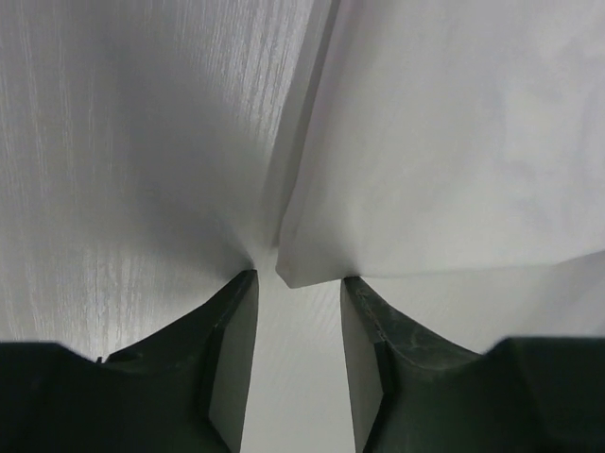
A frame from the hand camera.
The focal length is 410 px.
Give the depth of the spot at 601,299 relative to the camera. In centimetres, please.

Roughly 36.7 cm

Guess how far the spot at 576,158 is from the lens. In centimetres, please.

Roughly 18.6 cm

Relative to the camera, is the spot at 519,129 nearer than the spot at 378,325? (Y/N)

N

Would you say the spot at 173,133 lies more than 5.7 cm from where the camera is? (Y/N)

Y

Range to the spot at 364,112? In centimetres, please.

Roughly 11.7 cm

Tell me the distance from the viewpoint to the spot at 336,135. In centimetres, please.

Roughly 11.8 cm

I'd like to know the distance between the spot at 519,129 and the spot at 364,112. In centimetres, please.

Roughly 7.6 cm

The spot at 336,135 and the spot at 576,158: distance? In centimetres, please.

Roughly 13.5 cm

